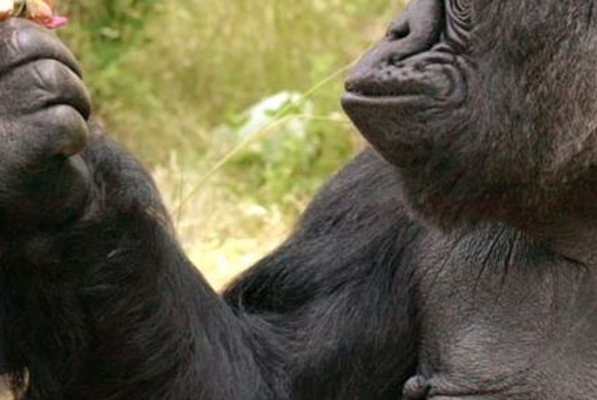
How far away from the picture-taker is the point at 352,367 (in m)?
2.84

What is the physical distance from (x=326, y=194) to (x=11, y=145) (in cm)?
64

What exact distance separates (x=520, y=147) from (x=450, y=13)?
215mm

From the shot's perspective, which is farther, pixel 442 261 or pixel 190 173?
pixel 190 173

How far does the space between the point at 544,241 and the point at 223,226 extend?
241 cm

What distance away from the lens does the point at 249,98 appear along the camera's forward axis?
5.99 metres

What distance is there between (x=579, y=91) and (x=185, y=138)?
3.21 m

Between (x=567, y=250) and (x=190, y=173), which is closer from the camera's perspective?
(x=567, y=250)

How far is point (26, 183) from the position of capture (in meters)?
2.49

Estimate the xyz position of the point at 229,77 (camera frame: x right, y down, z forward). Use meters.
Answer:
(-0.24, -0.42, 6.07)

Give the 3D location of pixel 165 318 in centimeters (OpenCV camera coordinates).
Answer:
(-20, 18, 270)

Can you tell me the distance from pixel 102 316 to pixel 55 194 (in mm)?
228

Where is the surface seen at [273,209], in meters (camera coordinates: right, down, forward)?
(-0.07, 0.03, 4.92)

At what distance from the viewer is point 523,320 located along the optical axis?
2635 mm

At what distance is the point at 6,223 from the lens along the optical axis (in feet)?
8.44

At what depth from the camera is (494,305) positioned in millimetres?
2667

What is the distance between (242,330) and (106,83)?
2.63 meters

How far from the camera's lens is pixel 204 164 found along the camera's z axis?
5.19 metres

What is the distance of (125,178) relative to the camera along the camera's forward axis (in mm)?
2671

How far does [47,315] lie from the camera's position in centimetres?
266
